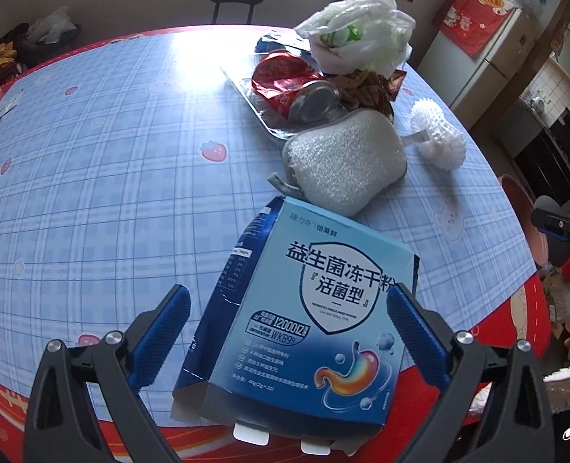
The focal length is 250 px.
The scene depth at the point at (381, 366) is thirteen centimetres.
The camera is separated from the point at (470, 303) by twenty-one centimetres.
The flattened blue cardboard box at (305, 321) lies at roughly fourteen centimetres from the camera.
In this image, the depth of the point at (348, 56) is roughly twenty-three centimetres.
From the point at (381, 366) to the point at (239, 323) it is nine centimetres.
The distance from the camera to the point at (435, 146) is twenty-six centimetres.
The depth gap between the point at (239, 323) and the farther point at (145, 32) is twenty centimetres.
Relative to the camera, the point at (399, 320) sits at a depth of ten centimetres.
